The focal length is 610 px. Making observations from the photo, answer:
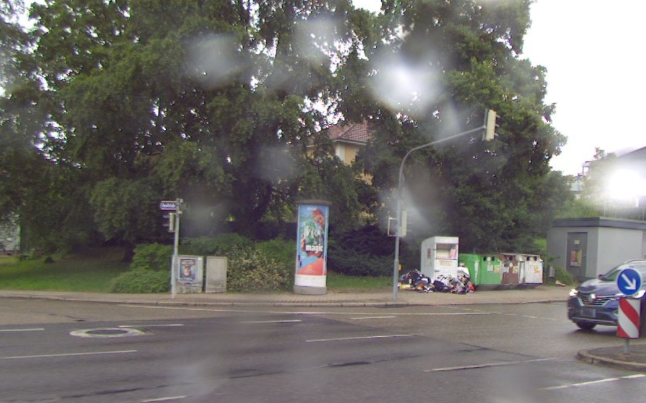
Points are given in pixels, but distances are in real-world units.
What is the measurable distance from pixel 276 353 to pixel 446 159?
25452 mm

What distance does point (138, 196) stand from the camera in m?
25.0

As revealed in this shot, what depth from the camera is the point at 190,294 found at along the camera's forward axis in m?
20.5

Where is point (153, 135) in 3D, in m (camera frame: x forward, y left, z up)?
(27.54, 7.57, 2.78)

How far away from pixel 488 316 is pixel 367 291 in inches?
299

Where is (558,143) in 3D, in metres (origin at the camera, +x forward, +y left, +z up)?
(29.98, -11.42, 2.66)

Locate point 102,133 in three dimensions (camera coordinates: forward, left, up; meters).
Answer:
(28.15, 10.05, 2.96)

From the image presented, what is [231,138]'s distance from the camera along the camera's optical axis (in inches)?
937

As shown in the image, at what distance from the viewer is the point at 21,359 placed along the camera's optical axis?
27.7 feet

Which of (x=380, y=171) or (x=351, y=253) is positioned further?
(x=351, y=253)

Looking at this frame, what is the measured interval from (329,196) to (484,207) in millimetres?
7930

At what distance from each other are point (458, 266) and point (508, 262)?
2473 mm

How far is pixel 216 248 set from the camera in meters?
23.8

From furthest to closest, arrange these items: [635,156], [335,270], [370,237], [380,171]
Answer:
[635,156], [370,237], [335,270], [380,171]

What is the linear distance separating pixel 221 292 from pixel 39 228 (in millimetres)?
17497

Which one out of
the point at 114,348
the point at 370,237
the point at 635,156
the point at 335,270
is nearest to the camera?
the point at 114,348

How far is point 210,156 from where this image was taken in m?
22.9

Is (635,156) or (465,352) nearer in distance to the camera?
(465,352)

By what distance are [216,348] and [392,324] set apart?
5.16m

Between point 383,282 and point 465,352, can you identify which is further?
point 383,282

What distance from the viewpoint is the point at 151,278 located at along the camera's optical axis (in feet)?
75.6

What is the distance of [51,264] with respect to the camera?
33.7 meters

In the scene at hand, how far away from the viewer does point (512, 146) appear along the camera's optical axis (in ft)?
97.5
